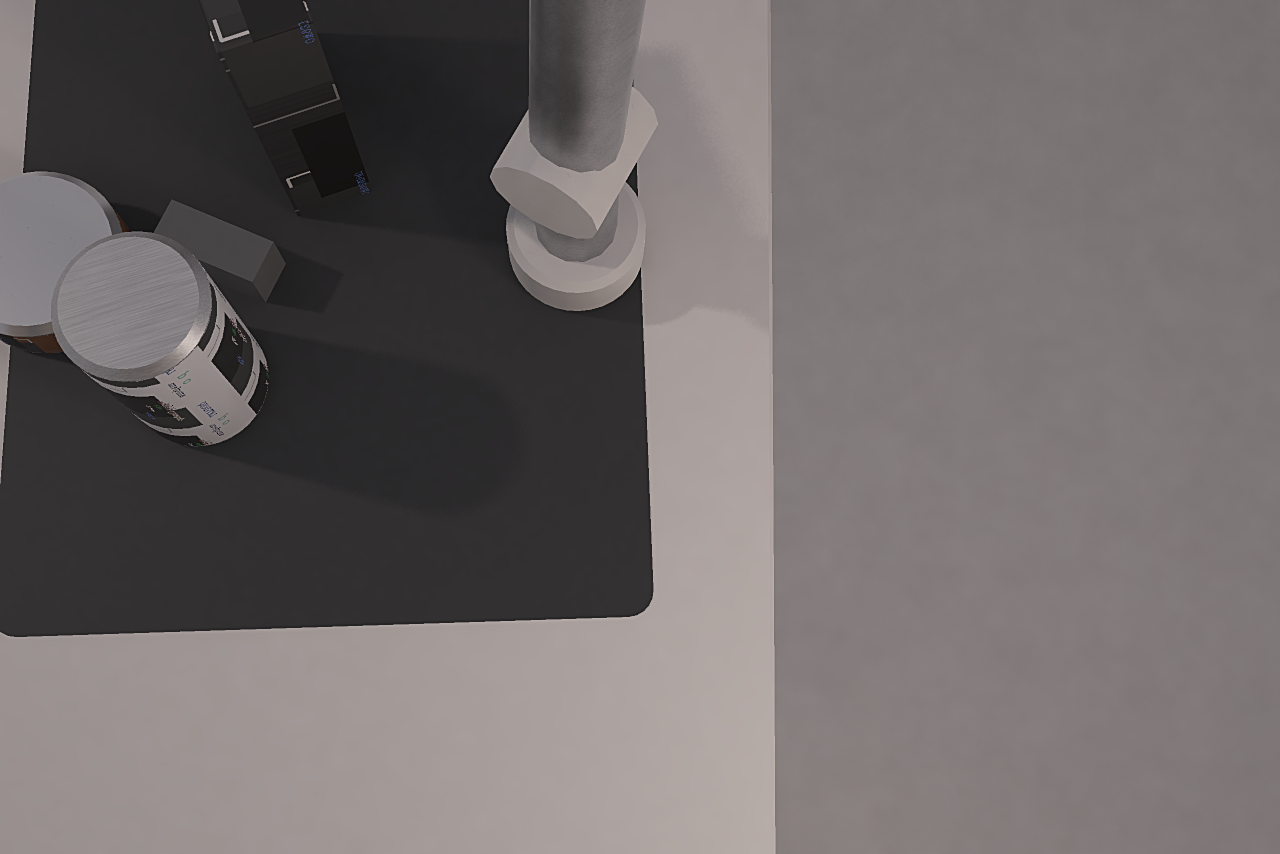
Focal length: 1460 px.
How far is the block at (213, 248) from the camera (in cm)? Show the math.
True size ~ 6.2 cm
Endpoints: (158, 225), (278, 276)
Apparent size = sqrt((278 - 158)**2 + (276 - 225)**2) = 130 px
Depth = focal length * true size / apparent size = 1460 * 6.2 / 130 = 69.6 cm
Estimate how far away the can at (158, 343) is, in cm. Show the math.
True size ~ 6.5 cm
Endpoints: (114, 396), (212, 280)
Apparent size = sqrt((212 - 114)**2 + (396 - 280)**2) = 152 px
Depth = focal length * true size / apparent size = 1460 * 6.5 / 152 = 62.4 cm
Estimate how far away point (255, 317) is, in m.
0.733
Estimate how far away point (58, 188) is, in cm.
70.9
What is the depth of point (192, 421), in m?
0.670
